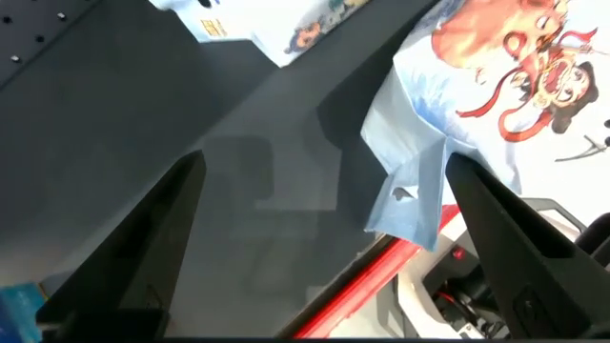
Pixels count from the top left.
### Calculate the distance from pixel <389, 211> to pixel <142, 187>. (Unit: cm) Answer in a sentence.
That's roughly 17.0 centimetres.

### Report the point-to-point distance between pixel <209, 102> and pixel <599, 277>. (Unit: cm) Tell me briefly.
About 21.9 centimetres apart.

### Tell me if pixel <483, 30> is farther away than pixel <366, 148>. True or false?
false

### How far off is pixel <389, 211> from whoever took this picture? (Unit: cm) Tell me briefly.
16.5 centimetres.

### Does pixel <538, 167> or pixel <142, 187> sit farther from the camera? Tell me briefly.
Looks like pixel <142, 187>.

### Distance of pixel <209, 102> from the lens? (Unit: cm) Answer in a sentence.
It's roughly 22.6 centimetres from the lens.

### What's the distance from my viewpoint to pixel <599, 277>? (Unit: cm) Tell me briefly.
Roughly 7.3 centimetres.

